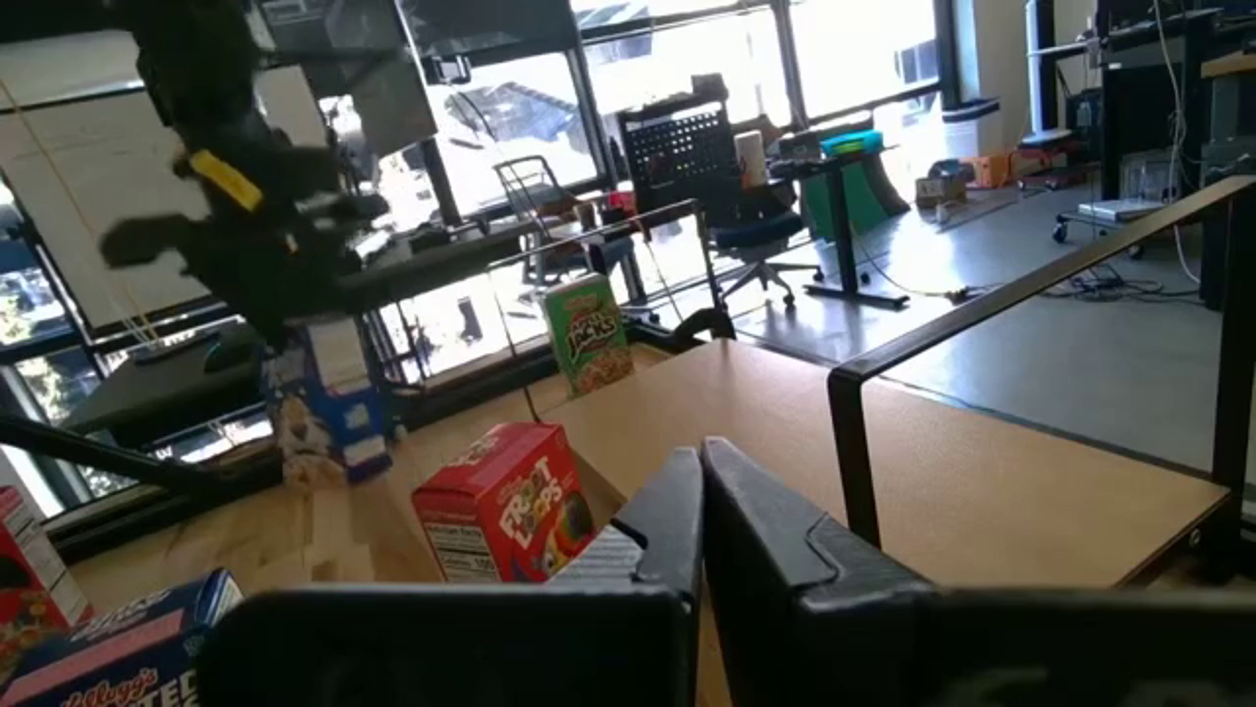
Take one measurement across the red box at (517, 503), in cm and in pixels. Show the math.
Actual span: about 8.1 cm
Opposite edges: (431, 541), (577, 478)
Span in pixels = sqrt((577 - 431)^2 + (541 - 478)^2) = 159 px
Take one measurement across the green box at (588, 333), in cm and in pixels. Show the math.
Actual span: about 7.6 cm
Opposite edges: (554, 345), (622, 322)
Span in pixels = sqrt((622 - 554)^2 + (345 - 322)^2) = 72 px
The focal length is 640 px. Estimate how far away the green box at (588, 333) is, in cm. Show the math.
Distance = focal length * actual span / span in pixels = 640 * 7.6 / 72 = 67.6 cm
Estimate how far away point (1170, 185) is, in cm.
291.9
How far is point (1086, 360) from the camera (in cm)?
218.1
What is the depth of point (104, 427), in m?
0.90
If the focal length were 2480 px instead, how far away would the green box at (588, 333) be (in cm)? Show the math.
Distance = focal length * actual span / span in pixels = 2480 * 7.6 / 72 = 261.8 cm
